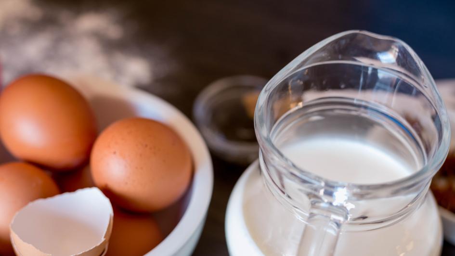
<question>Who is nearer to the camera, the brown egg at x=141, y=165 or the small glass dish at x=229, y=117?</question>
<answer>The brown egg is in front.</answer>
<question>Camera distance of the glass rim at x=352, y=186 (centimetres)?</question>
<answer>Looks like 29.2 centimetres.</answer>
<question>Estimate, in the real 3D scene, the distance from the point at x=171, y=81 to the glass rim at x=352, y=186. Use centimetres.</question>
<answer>The distance is about 22.7 centimetres.</answer>
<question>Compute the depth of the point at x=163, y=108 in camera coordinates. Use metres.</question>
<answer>Looks like 0.401 metres.</answer>
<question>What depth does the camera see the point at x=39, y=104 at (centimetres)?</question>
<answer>It's about 37.0 centimetres away.</answer>
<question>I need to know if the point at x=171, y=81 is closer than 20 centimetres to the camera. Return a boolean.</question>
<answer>False</answer>
